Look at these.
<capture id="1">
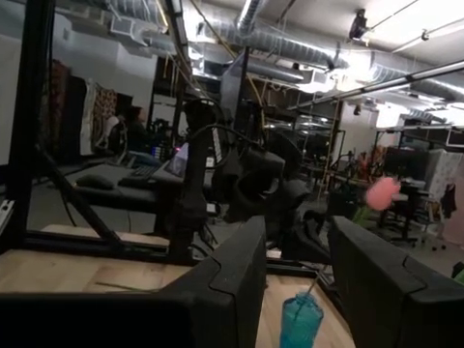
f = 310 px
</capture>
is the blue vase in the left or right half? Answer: right
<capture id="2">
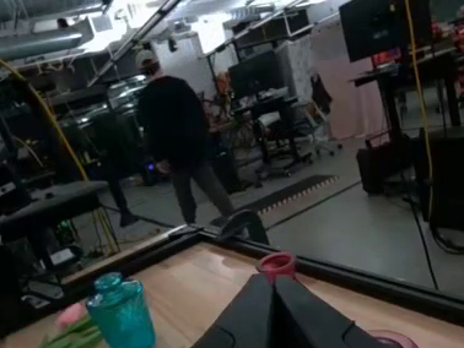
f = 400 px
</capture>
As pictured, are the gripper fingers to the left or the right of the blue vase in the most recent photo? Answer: right
